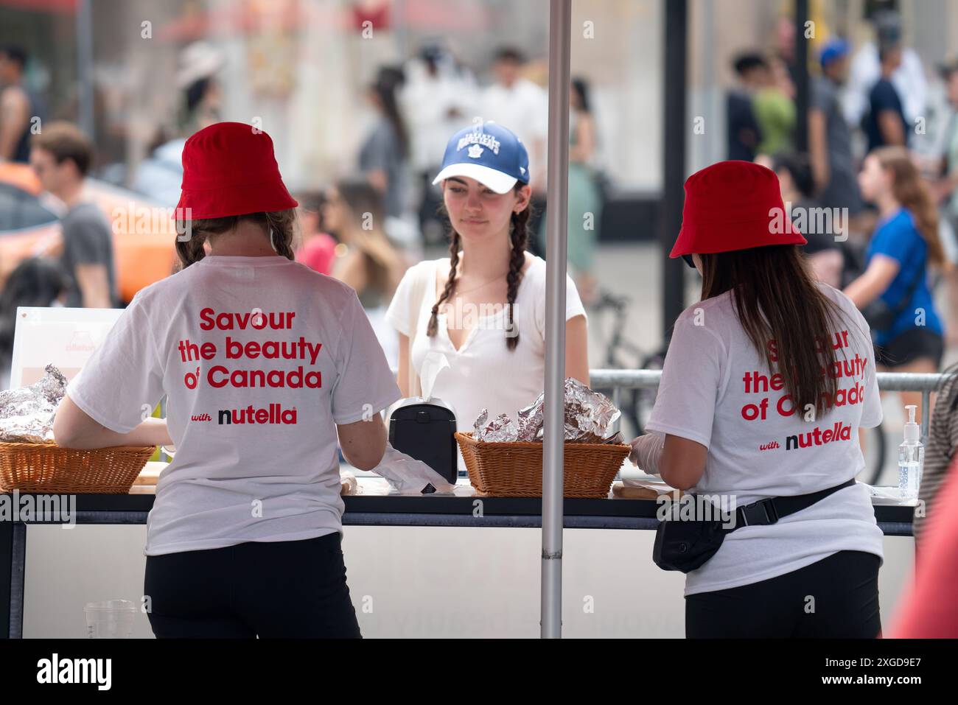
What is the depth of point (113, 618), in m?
3.256
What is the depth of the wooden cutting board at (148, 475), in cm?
343.0
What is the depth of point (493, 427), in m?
3.166
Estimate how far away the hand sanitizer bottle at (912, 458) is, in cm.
341.6
